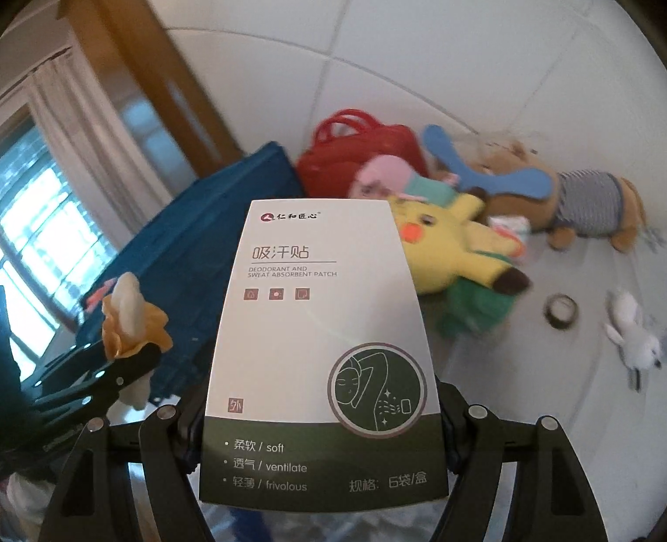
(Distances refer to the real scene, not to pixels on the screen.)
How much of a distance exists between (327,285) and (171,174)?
104.5cm

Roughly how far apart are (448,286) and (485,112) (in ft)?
1.276

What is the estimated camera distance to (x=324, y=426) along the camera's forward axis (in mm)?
73

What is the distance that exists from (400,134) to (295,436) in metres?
0.542

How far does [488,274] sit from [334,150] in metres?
0.418

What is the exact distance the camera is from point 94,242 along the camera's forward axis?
1.250 m

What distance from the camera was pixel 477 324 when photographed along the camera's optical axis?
0.326 m

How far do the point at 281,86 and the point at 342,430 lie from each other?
0.759 metres

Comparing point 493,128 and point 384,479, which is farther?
point 493,128

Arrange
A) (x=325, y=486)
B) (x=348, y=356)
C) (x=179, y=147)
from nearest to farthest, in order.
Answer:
(x=325, y=486)
(x=348, y=356)
(x=179, y=147)

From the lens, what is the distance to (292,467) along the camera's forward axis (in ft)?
0.207

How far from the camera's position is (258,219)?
13.7cm

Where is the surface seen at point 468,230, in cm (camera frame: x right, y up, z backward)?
(21.4, 6.7, -39.0)

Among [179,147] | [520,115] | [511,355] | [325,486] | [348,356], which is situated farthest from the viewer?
[179,147]

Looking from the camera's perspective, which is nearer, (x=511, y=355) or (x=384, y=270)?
(x=384, y=270)

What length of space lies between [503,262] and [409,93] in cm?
42.9

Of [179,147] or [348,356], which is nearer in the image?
[348,356]

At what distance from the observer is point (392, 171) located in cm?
41.2

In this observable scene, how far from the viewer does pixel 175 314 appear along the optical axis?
38.8cm

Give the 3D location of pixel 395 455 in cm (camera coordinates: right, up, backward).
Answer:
(1.9, -5.5, -6.6)

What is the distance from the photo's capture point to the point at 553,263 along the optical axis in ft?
1.216

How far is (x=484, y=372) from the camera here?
1.029ft

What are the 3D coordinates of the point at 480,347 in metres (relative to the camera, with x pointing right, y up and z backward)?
(0.217, -0.108, -0.342)
